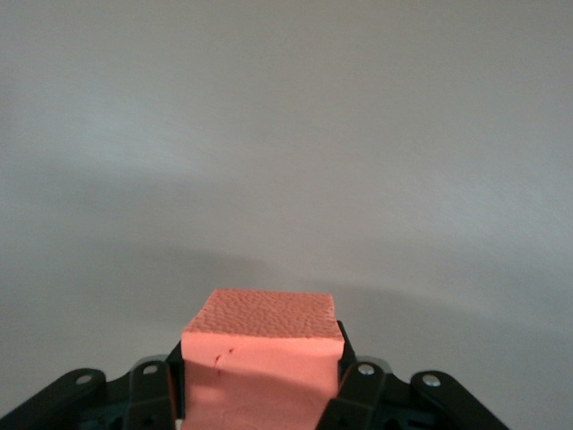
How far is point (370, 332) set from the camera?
10.89 inches

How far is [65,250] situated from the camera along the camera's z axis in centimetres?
29.3

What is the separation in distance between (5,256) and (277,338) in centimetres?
29.7

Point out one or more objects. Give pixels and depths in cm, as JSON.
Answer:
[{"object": "orange block", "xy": [262, 357], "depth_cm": 12.4}]

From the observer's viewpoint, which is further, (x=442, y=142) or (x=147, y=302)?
(x=147, y=302)

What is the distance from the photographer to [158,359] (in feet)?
0.402

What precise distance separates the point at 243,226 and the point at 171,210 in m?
0.061

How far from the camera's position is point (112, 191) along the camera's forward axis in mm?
287

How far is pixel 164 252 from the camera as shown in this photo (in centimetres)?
28.6

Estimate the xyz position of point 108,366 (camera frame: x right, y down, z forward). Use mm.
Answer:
(-155, 127, 296)

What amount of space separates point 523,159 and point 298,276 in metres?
0.193

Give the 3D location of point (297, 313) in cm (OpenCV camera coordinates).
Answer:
(0.4, 4.1, 14.9)

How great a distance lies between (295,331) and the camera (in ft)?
0.429

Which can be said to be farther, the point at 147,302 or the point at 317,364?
the point at 147,302

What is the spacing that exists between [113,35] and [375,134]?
22.6 centimetres

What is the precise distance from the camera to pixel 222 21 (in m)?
0.271

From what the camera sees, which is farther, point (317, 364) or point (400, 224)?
point (400, 224)

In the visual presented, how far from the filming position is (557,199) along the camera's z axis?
25.9 cm
